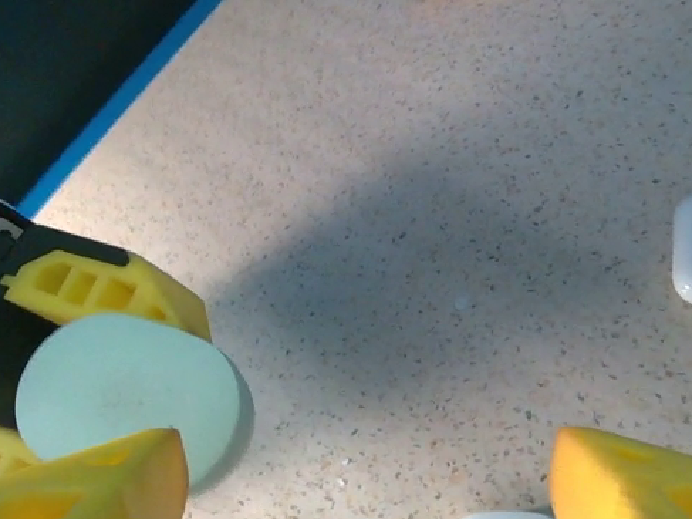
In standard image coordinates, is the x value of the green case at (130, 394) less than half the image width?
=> Yes
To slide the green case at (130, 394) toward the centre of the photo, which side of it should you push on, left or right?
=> Left
